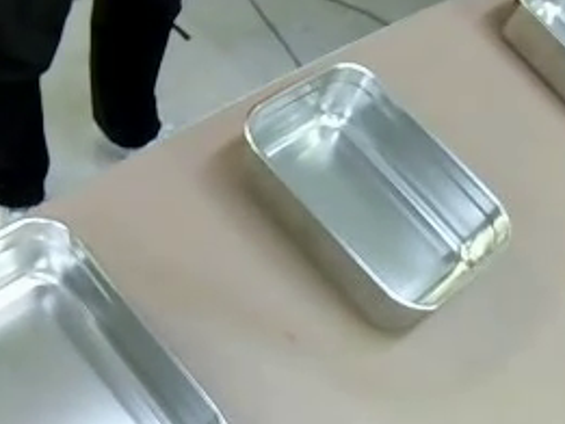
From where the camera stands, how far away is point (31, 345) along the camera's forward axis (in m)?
0.461

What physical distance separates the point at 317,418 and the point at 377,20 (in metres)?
1.661

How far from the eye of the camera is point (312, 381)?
19.77 inches

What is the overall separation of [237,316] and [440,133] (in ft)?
0.835

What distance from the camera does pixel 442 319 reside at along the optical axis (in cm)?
55.6

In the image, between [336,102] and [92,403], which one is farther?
[336,102]

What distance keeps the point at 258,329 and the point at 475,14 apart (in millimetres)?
422

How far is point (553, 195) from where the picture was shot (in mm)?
656

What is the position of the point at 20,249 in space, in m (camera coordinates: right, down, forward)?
(-0.157, 0.020, 0.455)

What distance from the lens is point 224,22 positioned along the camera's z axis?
1.864 m

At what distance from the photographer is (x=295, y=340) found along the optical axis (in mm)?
514

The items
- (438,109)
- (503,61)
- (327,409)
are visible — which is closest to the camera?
(327,409)

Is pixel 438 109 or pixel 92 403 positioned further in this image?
pixel 438 109

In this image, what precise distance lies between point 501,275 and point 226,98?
122.8 centimetres

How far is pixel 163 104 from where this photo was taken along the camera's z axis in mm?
1687

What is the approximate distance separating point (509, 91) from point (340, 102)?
20.1cm

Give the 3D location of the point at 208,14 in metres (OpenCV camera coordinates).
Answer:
(-0.180, -0.482, 1.865)

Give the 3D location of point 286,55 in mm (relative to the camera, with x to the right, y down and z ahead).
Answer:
(8, -377, 1858)

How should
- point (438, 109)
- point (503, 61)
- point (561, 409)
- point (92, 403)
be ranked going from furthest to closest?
point (503, 61) → point (438, 109) → point (561, 409) → point (92, 403)

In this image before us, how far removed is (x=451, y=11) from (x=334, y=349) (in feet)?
1.277

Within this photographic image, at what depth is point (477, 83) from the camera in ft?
2.294

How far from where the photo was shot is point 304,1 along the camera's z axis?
6.472 ft

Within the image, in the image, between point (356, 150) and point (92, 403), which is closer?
point (92, 403)
